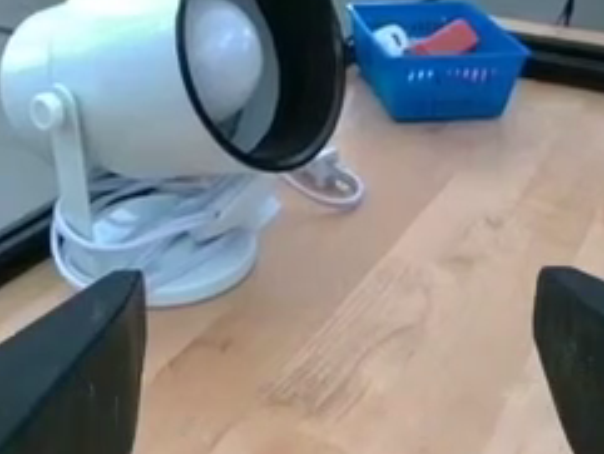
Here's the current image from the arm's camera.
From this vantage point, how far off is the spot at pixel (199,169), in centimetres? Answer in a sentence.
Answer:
The z-distance from the camera to the spot at pixel (199,169) is 35.6 cm.
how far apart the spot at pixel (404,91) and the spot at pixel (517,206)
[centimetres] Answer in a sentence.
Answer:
Measured point to point, the spot at pixel (404,91) and the spot at pixel (517,206) are 14.4 cm apart.
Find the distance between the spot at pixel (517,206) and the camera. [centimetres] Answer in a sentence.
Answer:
Relative to the camera, the spot at pixel (517,206) sits at a depth of 51.6 cm.
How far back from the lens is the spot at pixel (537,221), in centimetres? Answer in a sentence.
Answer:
The camera sees the spot at pixel (537,221) at a depth of 50.1 cm.
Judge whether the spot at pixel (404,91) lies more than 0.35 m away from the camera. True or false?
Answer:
true
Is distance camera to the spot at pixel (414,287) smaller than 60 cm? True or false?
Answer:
true
